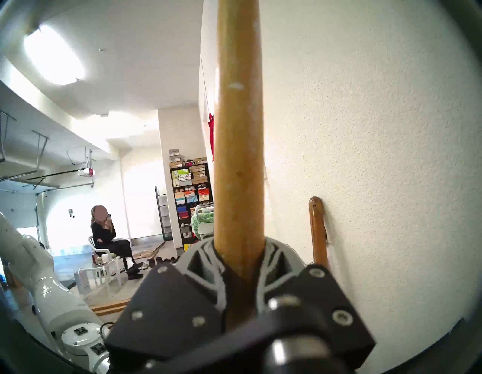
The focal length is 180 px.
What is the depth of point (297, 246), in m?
0.581
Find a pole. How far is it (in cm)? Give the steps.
Position in the image: (238, 140)
Edge pixels: (214, 164), (263, 164)
Apparent size = 263 − 214 = 49 px
Physical size ≈ 2.4 cm
Depth = focal length × physical size ÷ apparent size = 180 × 2.4 ÷ 49 = 8.8 cm
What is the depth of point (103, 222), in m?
2.712
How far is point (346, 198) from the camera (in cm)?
35.6
